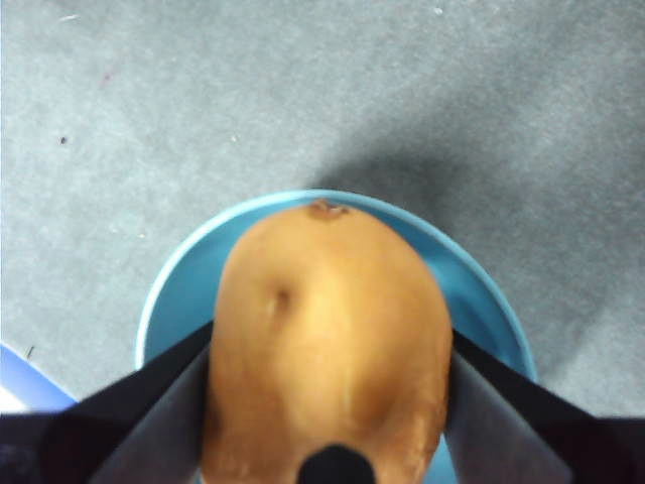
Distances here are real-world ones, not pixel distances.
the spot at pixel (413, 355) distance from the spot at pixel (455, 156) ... 10.1 cm
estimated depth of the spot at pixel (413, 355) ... 8.5 cm
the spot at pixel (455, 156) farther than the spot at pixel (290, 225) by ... 7.2 cm
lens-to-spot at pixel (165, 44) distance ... 18.7 cm
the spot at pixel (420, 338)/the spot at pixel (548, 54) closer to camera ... The spot at pixel (420, 338)
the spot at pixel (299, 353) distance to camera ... 7.9 cm
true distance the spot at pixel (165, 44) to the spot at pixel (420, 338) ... 16.4 cm
